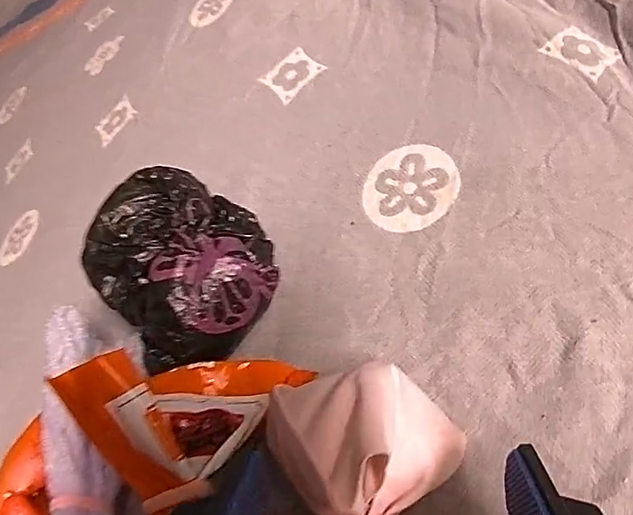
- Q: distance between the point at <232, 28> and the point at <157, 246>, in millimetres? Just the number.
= 218
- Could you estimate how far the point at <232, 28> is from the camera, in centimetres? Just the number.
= 34.0
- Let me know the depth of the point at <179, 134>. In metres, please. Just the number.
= 0.306
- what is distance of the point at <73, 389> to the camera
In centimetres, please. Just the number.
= 13.6
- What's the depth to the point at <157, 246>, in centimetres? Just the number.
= 19.0
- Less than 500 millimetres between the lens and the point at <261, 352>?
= yep
